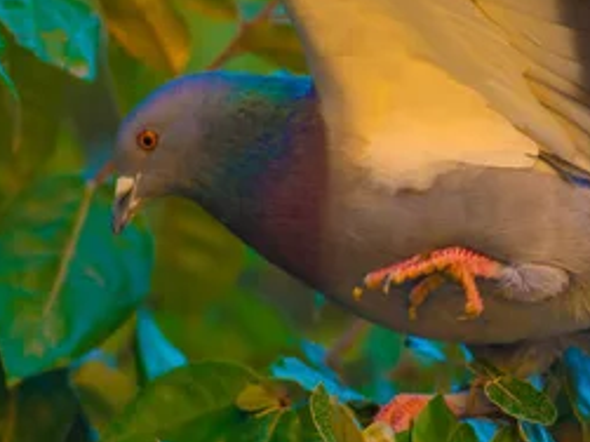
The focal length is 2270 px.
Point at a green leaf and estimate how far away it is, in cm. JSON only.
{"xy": [59, 276], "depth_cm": 86.6}
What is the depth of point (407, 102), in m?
0.835
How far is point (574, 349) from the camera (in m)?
0.885
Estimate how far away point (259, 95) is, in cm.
86.7
